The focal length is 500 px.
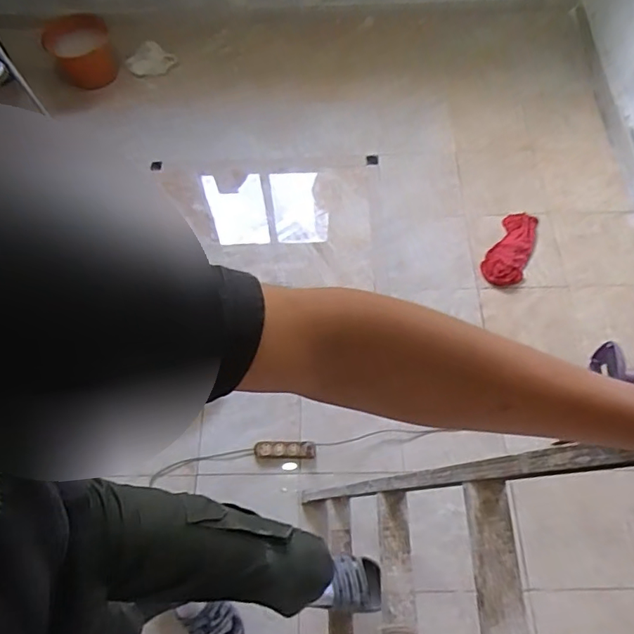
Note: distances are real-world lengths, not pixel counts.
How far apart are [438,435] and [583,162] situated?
1085 millimetres

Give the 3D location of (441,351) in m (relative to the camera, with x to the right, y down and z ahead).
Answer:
(0.072, 0.020, 0.292)

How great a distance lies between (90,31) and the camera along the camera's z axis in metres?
2.397

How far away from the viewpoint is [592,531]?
1.304m

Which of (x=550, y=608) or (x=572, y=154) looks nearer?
(x=550, y=608)

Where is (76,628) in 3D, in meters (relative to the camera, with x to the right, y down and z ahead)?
(-0.270, 0.350, 0.562)

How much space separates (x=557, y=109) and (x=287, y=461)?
5.174 feet

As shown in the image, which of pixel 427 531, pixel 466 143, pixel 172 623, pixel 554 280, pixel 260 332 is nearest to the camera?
pixel 260 332

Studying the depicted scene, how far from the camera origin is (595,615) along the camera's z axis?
1.227 meters

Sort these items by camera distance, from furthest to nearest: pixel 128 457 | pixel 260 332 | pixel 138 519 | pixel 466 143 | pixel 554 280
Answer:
pixel 466 143 → pixel 554 280 → pixel 138 519 → pixel 128 457 → pixel 260 332

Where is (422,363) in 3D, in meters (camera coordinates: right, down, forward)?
(0.061, 0.027, 0.292)

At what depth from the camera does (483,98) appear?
1878 millimetres

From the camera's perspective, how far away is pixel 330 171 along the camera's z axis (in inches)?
72.17

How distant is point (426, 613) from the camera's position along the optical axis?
1.327 m

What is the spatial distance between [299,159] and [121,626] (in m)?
1.591

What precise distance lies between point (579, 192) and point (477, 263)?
17.09 inches

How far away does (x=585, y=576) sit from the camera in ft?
4.152

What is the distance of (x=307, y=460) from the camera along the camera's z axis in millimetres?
1412

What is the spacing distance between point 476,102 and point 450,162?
0.303 meters

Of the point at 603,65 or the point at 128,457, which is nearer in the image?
the point at 128,457

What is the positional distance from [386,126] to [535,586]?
153.8cm

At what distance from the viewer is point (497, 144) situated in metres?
1.804
